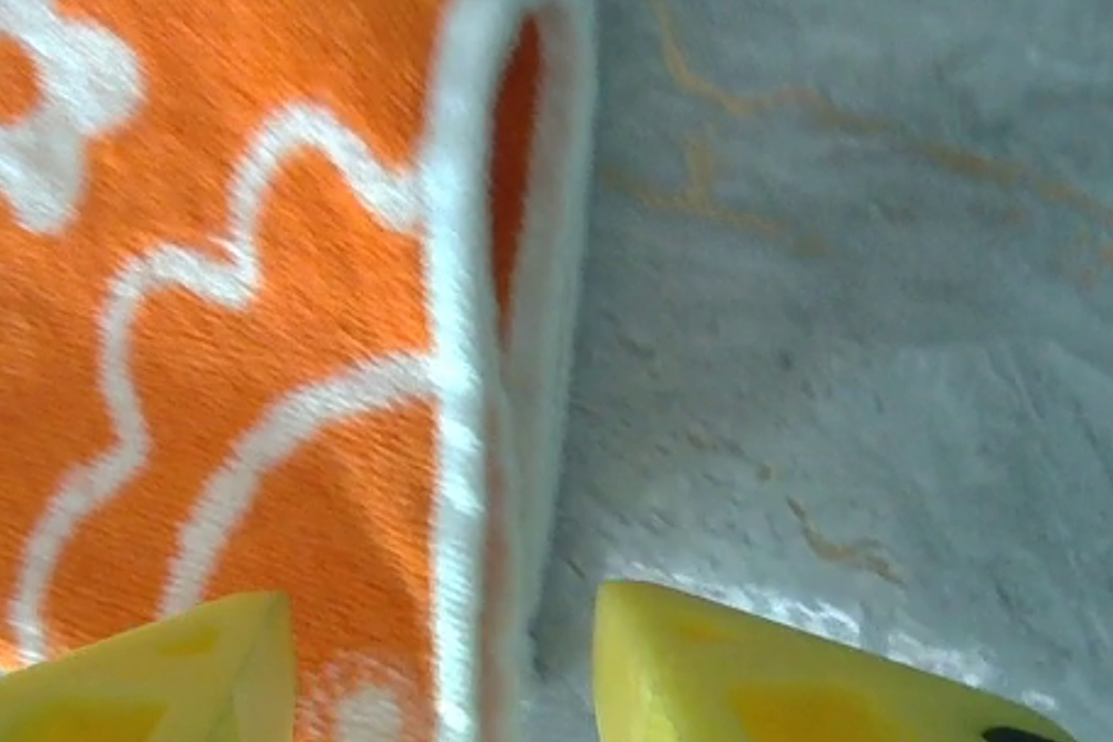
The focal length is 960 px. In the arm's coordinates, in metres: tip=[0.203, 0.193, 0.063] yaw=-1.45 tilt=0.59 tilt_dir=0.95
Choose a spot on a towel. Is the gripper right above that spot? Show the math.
Towel: pixel (118, 247)
Where the gripper would land: (569, 519)
Offset right in the image ≈ -0.067 m
Offset up in the image ≈ 0.036 m
Image right, in the arm's axes = (cos(yaw), sin(yaw)) = (cos(-1.45), sin(-1.45)) = (0.121, -0.993)
Image up, in the arm's axes = (-sin(yaw), cos(yaw)) = (0.993, 0.121)
Move = offset right × image right + offset up × image up = -0.067 × (0.121, -0.993) + 0.036 × (0.993, 0.121) = (0.028, 0.071) m
New position = tip + move = (0.203, 0.193) + (0.028, 0.071) = (0.231, 0.264) m
Length of the move = √(0.028² + 0.071²) = 0.076 m
Lined up (within 0.02 m)? 0.076 ≥ 0.02, so no
